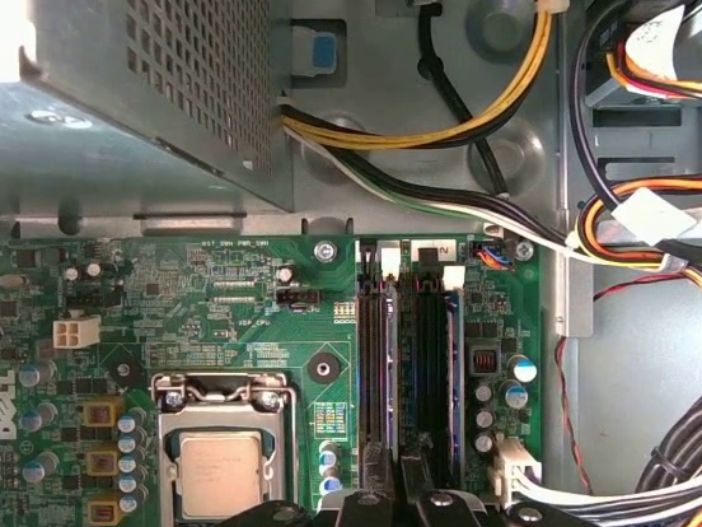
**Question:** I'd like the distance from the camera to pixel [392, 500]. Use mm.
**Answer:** 106 mm

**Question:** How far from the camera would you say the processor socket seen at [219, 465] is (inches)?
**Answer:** 7.2 in

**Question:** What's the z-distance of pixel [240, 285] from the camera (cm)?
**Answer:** 18.8 cm

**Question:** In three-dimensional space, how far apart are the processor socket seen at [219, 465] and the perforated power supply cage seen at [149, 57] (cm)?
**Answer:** 15.3 cm

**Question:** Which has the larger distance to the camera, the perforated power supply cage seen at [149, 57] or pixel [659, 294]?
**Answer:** pixel [659, 294]

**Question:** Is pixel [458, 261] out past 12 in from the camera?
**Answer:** no

